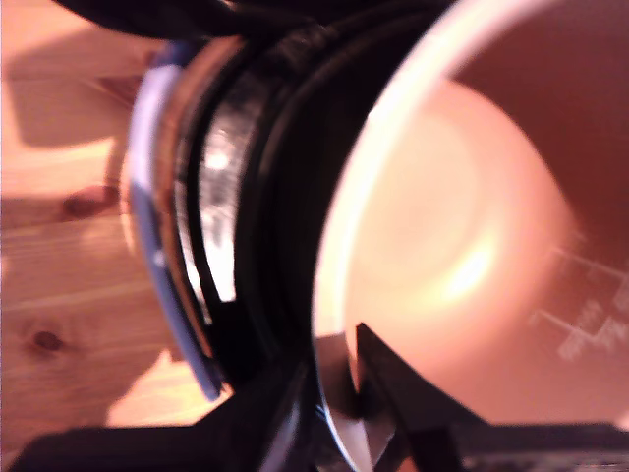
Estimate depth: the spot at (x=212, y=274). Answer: 159 millimeters
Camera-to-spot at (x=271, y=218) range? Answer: 164 millimeters
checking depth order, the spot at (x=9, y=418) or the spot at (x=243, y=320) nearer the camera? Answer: The spot at (x=243, y=320)
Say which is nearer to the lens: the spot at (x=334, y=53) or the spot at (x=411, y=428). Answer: The spot at (x=411, y=428)
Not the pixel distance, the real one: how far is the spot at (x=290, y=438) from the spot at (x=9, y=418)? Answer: 284 millimeters
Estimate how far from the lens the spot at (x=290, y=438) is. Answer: 92 millimeters
